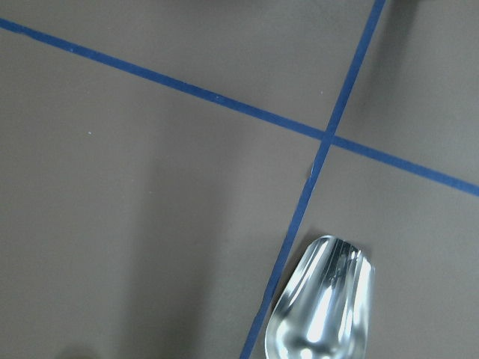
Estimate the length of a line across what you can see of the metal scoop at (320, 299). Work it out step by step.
Physical size ≈ 9.1 cm
Edge pixels: (281, 295), (370, 304)
Apparent size = sqrt((370 - 281)^2 + (304 - 295)^2) = 89 px
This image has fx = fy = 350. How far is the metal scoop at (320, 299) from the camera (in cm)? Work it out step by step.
Distance from the camera = focal length * physical size / apparent size = 350 * 9.1 / 89 = 35.8 cm
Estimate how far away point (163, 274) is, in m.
0.377
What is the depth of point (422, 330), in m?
0.364
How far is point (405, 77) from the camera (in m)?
0.349
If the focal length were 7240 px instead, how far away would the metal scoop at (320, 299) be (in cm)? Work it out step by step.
Distance from the camera = focal length * physical size / apparent size = 7240 * 9.1 / 89 = 740.3 cm
